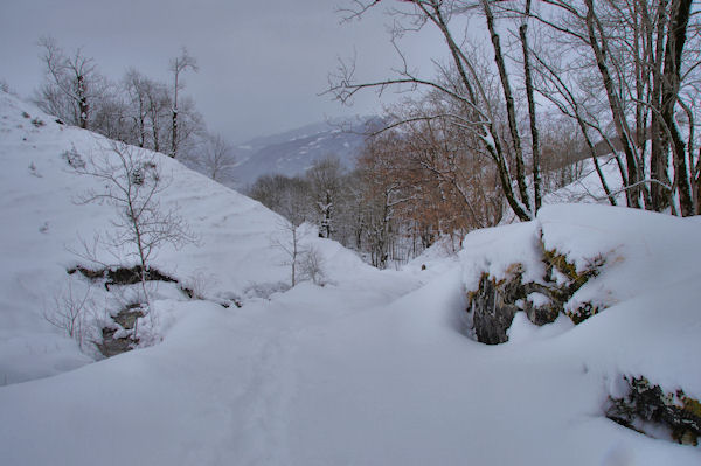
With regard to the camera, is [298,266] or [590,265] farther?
[298,266]

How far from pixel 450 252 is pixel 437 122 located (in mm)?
8290

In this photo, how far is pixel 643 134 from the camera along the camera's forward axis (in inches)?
208

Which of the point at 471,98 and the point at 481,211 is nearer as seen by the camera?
the point at 471,98

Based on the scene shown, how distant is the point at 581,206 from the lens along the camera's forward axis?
297 cm

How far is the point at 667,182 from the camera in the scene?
461 centimetres

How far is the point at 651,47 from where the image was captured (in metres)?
4.32

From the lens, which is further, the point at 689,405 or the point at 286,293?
the point at 286,293

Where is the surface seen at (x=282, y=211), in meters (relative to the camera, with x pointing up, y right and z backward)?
(2.77, -8.99, -36.62)

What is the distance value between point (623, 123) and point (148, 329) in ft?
33.6

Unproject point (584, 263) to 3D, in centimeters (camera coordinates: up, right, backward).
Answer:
(-27, 210, -250)

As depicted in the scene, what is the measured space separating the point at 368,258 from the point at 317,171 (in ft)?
39.2

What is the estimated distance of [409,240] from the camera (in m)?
38.1

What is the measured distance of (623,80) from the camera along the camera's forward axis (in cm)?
481

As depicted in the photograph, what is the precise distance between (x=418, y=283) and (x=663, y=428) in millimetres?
11297

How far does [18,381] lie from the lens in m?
3.46

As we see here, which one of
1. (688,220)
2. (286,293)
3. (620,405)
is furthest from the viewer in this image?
(286,293)

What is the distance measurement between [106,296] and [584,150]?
90.4ft

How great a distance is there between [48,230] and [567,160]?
29280mm

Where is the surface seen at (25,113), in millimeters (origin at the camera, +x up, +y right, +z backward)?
(6815, -18608, -15922)

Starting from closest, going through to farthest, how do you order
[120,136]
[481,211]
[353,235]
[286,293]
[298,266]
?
1. [286,293]
2. [481,211]
3. [298,266]
4. [120,136]
5. [353,235]

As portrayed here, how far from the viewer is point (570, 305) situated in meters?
2.48

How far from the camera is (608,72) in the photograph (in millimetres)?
4383
